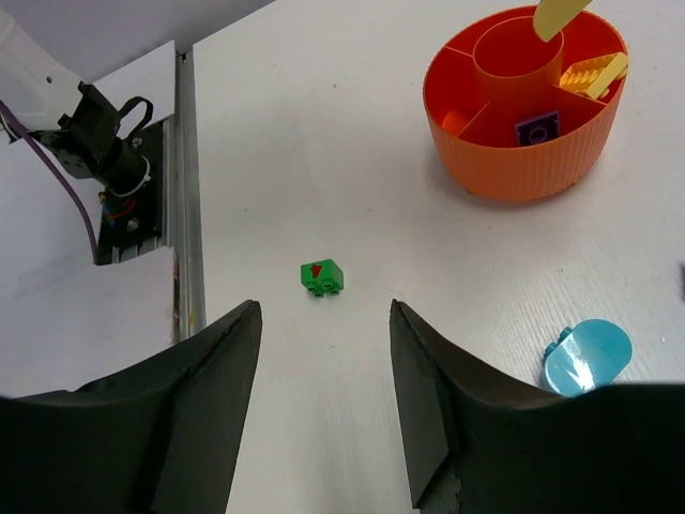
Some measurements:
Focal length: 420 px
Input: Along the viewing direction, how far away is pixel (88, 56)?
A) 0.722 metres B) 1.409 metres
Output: A) 0.722 metres
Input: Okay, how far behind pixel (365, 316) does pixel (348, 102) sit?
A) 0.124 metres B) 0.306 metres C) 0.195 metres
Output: A) 0.124 metres
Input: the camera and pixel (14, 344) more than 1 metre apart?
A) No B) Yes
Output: A) No
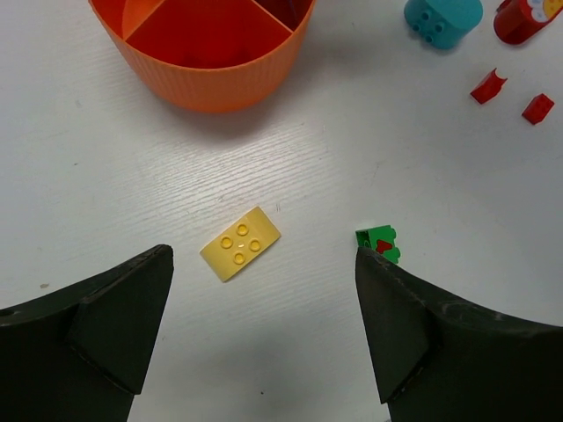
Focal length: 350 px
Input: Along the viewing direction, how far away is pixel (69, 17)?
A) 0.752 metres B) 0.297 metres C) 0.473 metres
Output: B) 0.297 metres
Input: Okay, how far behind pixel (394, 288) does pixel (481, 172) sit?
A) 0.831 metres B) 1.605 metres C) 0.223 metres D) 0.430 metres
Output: C) 0.223 metres
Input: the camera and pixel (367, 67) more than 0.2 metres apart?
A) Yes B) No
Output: A) Yes
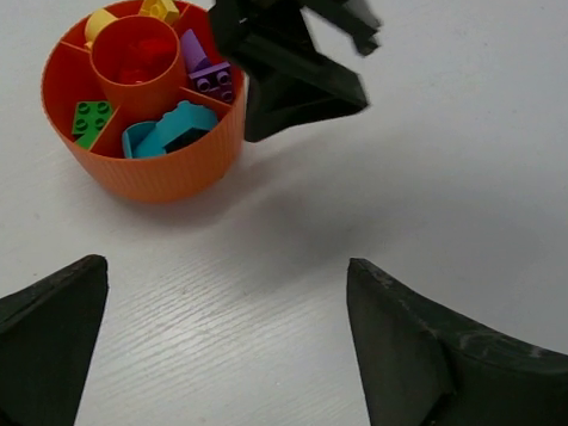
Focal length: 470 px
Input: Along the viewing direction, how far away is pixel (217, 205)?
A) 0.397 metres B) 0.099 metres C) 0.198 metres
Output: A) 0.397 metres
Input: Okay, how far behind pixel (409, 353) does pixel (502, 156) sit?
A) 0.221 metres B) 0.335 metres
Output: B) 0.335 metres
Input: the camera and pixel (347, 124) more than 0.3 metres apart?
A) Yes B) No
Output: A) Yes
